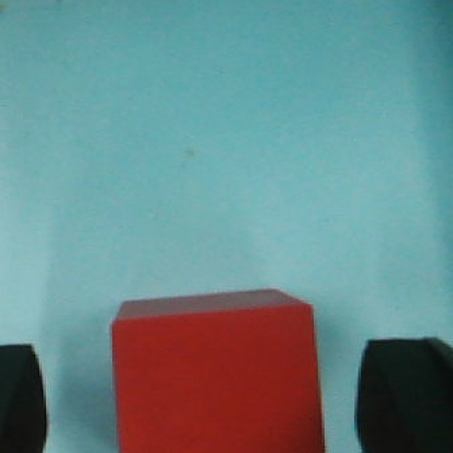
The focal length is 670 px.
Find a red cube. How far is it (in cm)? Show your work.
Pixel: (222, 441)
Edge pixels: (117, 416), (319, 399)
Size in pixels = sqrt((319 - 117)^2 + (416 - 399)^2) = 203 px
Real size ≈ 3.7 cm
Distance from the camera = focal length * real size / size in pixels = 670 * 3.7 / 203 = 12.2 cm
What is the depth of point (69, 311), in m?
0.159
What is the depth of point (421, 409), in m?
0.095
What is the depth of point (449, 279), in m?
0.166
